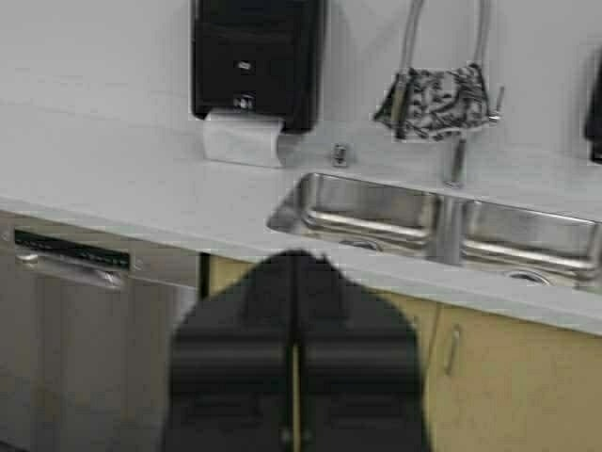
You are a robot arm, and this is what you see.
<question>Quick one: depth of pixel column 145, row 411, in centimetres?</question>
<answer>137.2</answer>
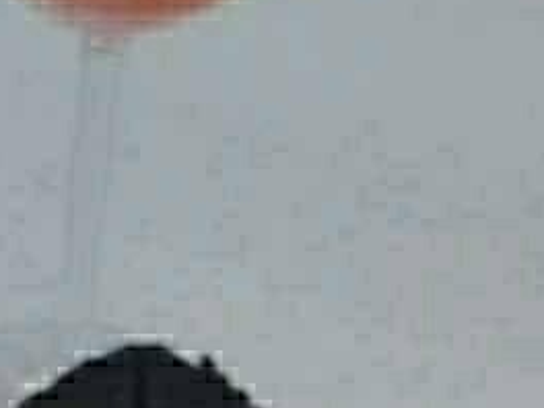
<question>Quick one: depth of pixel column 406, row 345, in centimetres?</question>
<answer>38.2</answer>
